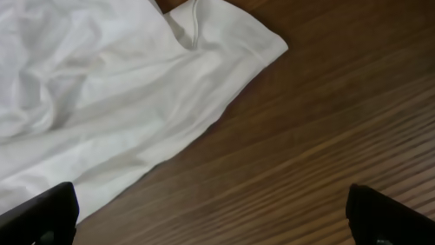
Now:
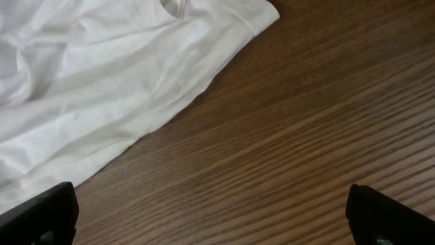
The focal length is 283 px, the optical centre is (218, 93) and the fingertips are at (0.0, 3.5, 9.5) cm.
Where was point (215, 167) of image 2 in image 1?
[228, 194]
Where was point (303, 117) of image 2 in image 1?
[314, 144]
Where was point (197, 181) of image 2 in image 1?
[211, 207]
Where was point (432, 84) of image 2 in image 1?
out of view
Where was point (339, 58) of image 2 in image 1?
[348, 86]
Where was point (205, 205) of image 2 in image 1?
[218, 232]
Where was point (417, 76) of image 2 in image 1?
[426, 103]
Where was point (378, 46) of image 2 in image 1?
[385, 74]
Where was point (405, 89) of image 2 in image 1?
[414, 115]
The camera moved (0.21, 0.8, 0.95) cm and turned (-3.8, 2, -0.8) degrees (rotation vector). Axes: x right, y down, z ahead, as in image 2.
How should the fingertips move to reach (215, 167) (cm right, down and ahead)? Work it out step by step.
In image 1: (228, 194)
Lens distortion: small
Corrected for the turn = (228, 194) rotated by (3.8, -2, 0.8) degrees = (217, 173)
Shift in y = 173 - 167 = 6 px, too small to triangulate
Depth by eye ~ 22.9 cm
Right of the camera = (x - centre x) * depth / focal length = (215 - 218) * 22.9 / 283 = -0.2 cm
Down from the camera = (y - centre y) * depth / focal length = (167 - 93) * 22.9 / 283 = 6.0 cm
Offset = (right, down, depth) - fingertips = (-0.2, 6.0, 22.9) - (0.0, 3.5, 9.5) = (-0.2, 2.5, 13.4) cm
Between the fingers? no
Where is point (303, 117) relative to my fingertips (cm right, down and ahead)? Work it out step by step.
In image 1: (314, 144)
Lens distortion: small
Corrected for the turn = (314, 144) rotated by (3.8, -2, 0.8) degrees = (302, 126)
Shift in y = 126 - 117 = 9 px, too small to triangulate
Depth by eye ~ 21.7 cm
Right of the camera = (x - centre x) * depth / focal length = (303 - 218) * 21.7 / 283 = 6.5 cm
Down from the camera = (y - centre y) * depth / focal length = (117 - 93) * 21.7 / 283 = 1.8 cm
Offset = (right, down, depth) - fingertips = (6.5, 1.8, 21.7) - (0.0, 3.5, 9.5) = (6.5, -1.7, 12.2) cm
Between the fingers? no
